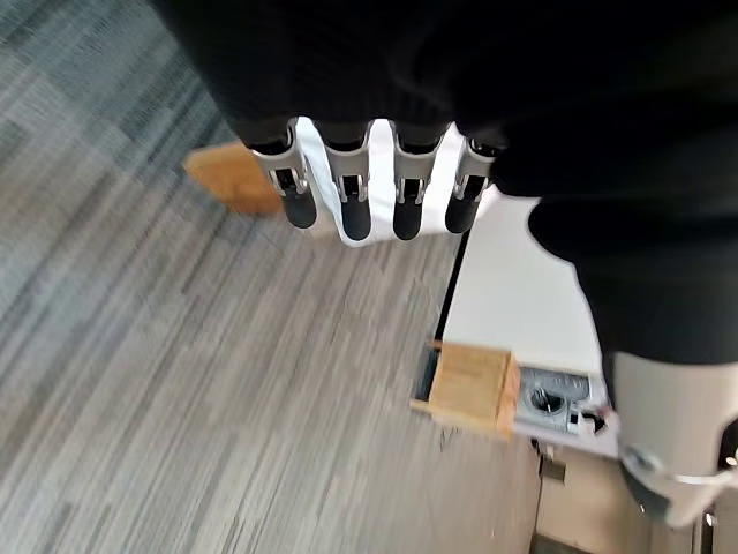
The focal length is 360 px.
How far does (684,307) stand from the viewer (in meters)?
0.107

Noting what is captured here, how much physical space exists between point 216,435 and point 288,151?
0.871 meters

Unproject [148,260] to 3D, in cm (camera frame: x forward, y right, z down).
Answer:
(68.7, -43.4, -7.1)

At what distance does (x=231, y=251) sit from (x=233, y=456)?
0.493 meters

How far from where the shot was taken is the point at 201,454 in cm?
80.3

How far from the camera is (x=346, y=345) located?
1221 millimetres

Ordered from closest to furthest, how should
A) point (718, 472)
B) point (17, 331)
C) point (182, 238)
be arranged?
point (718, 472) → point (17, 331) → point (182, 238)

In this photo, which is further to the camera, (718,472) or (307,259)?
(307,259)

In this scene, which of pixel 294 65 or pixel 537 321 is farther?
pixel 537 321

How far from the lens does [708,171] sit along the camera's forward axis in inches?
2.24

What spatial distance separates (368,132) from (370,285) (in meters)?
1.194

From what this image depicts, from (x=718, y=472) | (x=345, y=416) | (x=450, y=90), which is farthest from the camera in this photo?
(x=345, y=416)

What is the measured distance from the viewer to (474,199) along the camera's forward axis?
0.156m

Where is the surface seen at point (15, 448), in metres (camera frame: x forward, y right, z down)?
(0.537, -0.544, 0.227)

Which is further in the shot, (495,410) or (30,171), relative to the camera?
(495,410)

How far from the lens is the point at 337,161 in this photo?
133 millimetres

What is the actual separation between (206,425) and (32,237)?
0.480 metres

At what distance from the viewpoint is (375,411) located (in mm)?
1413

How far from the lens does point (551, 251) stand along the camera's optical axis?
11.2 cm

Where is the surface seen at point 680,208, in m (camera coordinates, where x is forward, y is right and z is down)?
(0.081, 0.068, -0.020)

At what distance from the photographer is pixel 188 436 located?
77.6cm

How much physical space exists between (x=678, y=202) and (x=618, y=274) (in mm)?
26

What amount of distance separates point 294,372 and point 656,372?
96.6 centimetres
